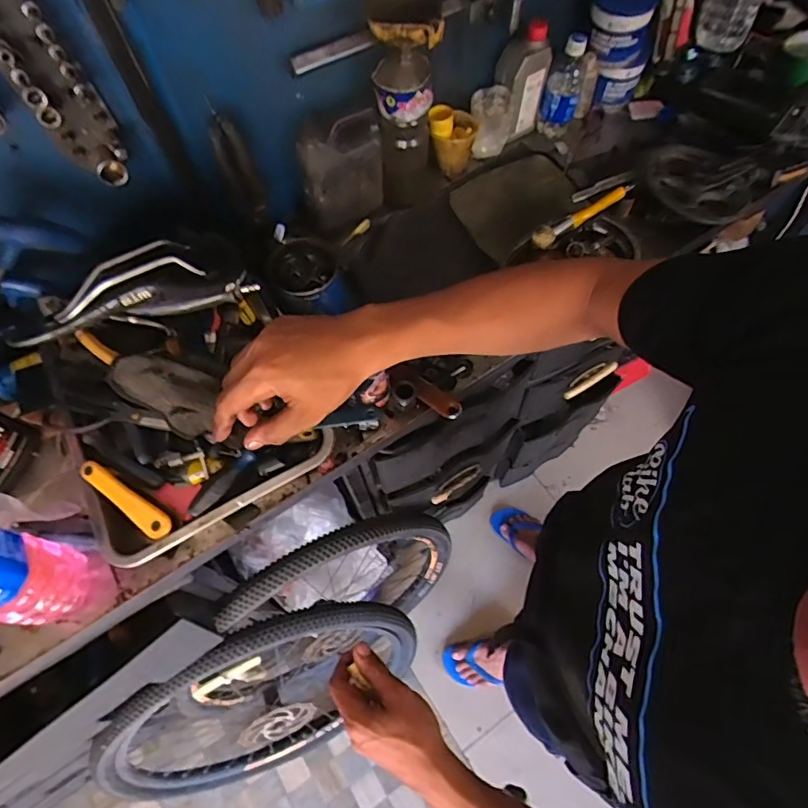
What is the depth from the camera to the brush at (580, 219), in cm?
79.9
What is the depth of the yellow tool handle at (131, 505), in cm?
59.9
